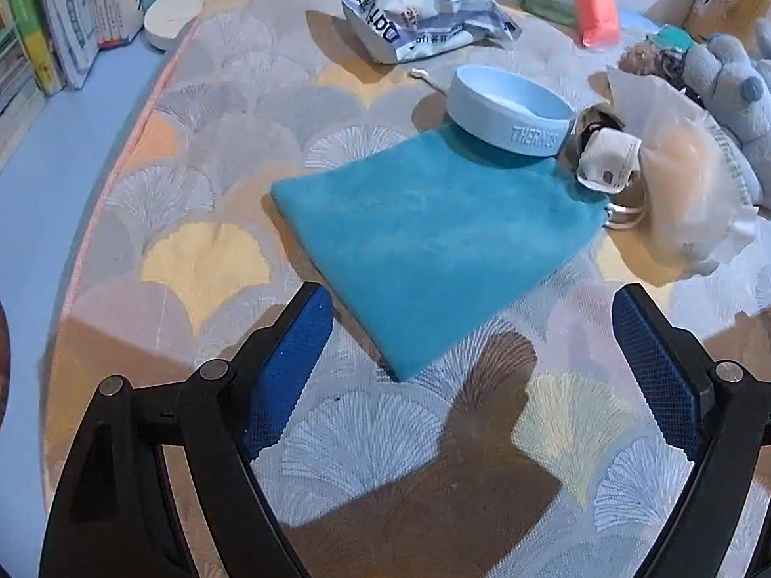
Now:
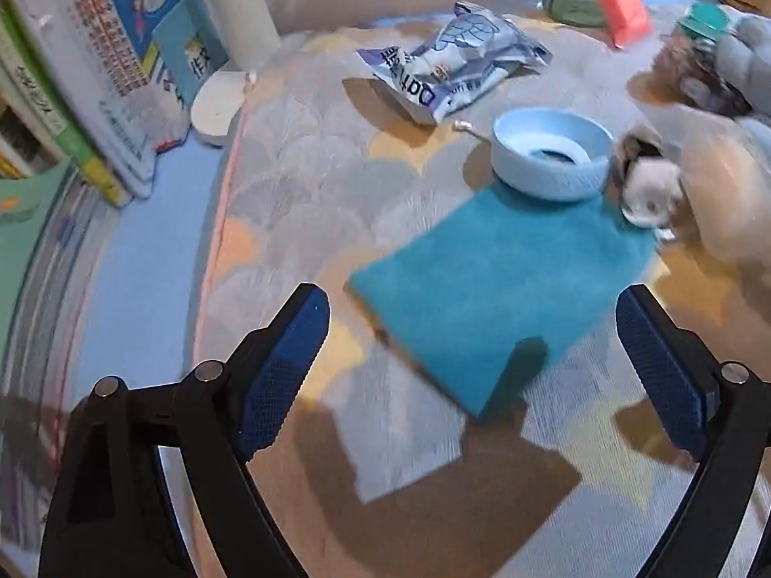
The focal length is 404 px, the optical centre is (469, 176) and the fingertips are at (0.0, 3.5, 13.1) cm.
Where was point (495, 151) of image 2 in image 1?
[451, 97]
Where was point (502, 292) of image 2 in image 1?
[439, 232]
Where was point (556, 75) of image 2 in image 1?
[520, 54]
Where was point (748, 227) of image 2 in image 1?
[704, 213]
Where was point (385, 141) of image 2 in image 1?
[336, 72]
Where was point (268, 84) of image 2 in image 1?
out of view
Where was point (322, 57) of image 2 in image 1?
out of view
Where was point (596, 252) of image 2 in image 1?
[544, 212]
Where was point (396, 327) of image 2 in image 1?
[315, 247]
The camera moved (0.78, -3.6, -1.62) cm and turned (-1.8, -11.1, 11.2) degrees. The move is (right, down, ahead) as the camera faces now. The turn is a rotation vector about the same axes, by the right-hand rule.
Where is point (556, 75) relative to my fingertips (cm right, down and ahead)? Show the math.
In image 1: (520, 54)
Lens distortion: small
With the camera's turn undone = (520, 54) rotated by (1.8, 11.1, -11.2) degrees = (575, 19)
Shift in y = 19 - 75 = -56 px
Pixels from centre = 19 - 176 = -157 px
Depth = (focal length · move down - pixels from centre · move ahead) / shift = (404 · (-3.6) - (-157) · (-1.62)) / (-56) = (-1454.4 - 254.34) / (-56) = -1708.74 / (-56) = 30.5 cm
Right of the camera ≈ 6.8 cm
Down from the camera ≈ -8.0 cm
From the fingertips = (right, down, depth) - fingertips = (6.8, -8.0, 30.5) - (0.0, 3.5, 13.1) = (6.8, -11.5, 17.4) cm
Would closing now pinch that exact spot? no
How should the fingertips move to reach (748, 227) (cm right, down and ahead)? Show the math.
In image 1: (704, 213)
Lens distortion: too large to triangulate
Estimated depth ≈ 14.6 cm
Right of the camera ≈ 12.3 cm
Down from the camera ≈ 2.2 cm
From the fingertips = (right, down, depth) - fingertips = (12.3, 2.2, 14.6) - (0.0, 3.5, 13.1) = (12.3, -1.3, 1.5) cm
Would closing now pinch that exact spot? no
